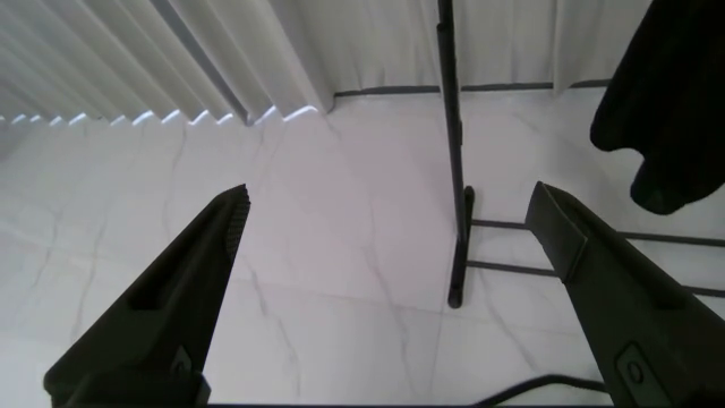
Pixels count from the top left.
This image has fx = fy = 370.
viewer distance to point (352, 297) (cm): 115
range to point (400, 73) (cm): 152
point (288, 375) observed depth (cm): 107
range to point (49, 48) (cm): 167
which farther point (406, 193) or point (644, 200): point (406, 193)
